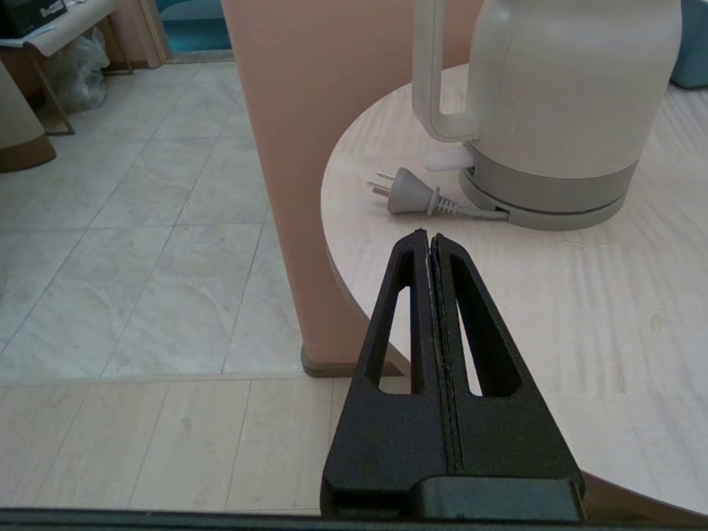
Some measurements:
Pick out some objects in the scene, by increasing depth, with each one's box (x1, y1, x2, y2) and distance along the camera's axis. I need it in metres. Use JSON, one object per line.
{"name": "white electric kettle", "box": [412, 0, 681, 229], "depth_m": 0.293}
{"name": "clear plastic bag", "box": [45, 27, 110, 113], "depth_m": 1.944}

